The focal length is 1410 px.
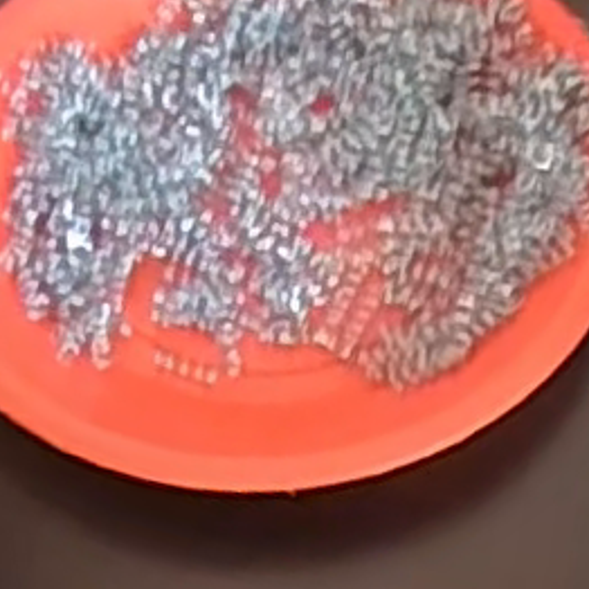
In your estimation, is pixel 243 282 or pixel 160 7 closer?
pixel 243 282

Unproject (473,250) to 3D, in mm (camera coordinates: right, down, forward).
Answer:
(50, -12, 393)

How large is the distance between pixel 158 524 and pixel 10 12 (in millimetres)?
161

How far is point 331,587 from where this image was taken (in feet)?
1.329

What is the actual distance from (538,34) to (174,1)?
11.2 cm

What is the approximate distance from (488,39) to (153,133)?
102mm

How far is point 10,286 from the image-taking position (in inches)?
15.37

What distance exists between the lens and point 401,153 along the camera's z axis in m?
0.409

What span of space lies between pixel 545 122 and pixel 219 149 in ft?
0.312

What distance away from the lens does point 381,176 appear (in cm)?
40.8

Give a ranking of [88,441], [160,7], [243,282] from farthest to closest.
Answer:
[160,7] > [243,282] > [88,441]

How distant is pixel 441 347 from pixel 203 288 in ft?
0.230

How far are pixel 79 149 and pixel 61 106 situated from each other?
0.051 feet

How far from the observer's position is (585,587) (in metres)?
0.395

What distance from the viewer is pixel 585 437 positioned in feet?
1.319

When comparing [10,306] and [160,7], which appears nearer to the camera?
[10,306]

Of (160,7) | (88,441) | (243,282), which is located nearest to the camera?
(88,441)

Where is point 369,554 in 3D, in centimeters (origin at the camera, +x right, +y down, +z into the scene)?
(2.2, 7.5, 40.6)

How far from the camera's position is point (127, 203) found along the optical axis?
0.407 meters

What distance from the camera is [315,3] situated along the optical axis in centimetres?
43.3

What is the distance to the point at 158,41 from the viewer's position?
0.433m

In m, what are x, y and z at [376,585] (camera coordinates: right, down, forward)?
(0.023, 0.083, 0.403)
